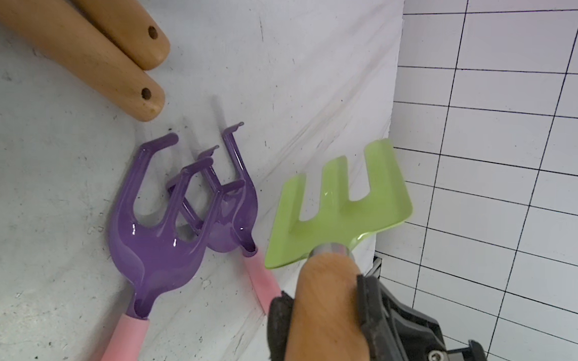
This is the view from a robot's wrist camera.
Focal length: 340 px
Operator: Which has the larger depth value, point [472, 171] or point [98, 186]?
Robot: point [472, 171]
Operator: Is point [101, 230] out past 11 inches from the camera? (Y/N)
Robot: N
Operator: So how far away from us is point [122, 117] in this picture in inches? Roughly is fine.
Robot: 8
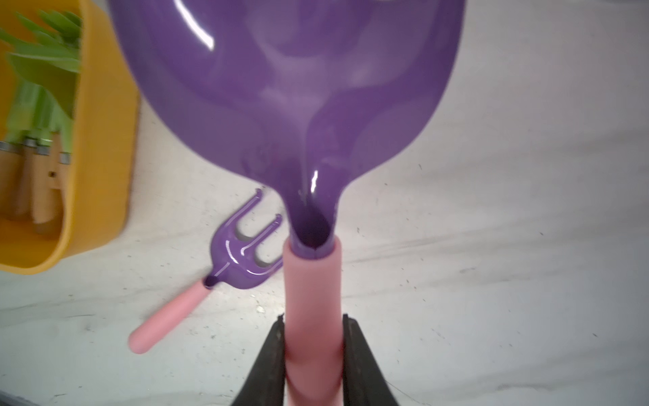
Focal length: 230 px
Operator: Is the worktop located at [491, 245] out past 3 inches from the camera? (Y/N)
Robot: Y
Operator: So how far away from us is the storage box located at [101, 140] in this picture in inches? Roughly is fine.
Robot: 8
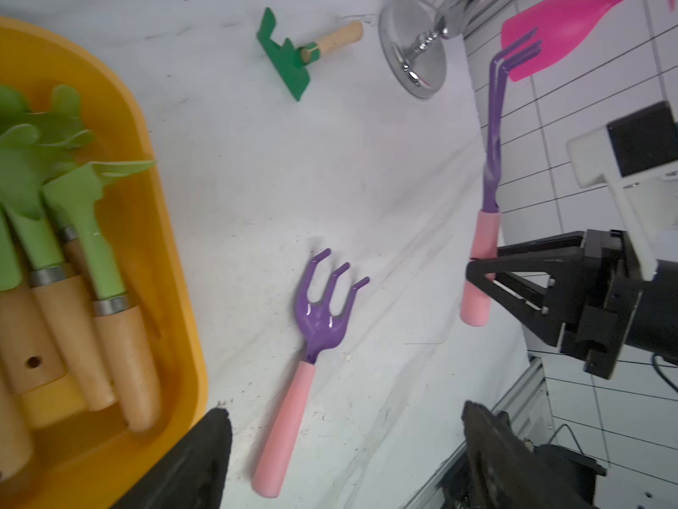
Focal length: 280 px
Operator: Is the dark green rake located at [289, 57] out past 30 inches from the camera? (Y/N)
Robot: N
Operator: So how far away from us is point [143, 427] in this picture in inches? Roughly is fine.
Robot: 7
